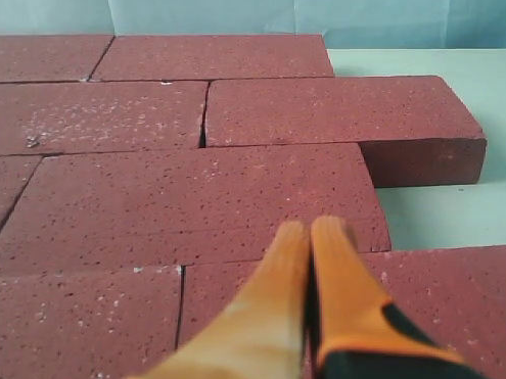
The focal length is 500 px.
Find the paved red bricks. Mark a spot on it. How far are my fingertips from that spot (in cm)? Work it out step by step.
Where the fingertips would meet: pixel (313, 257), depth ≈ 12.0 cm
Paved red bricks: pixel (193, 196), depth ≈ 34.1 cm
Forward = object depth - fingertip depth = 34.1 - 12.0 = 22.1 cm
Right of the fingertips ≈ -8.2 cm
Down from the fingertips ≈ 1.8 cm
Distance = sqrt(forward^2 + right^2 + down^2) = sqrt(22.1^2 + (-8.2)^2 + 1.8^2) = 23.6 cm
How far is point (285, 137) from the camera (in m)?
0.41
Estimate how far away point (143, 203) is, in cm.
33.4
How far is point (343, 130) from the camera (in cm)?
42.1
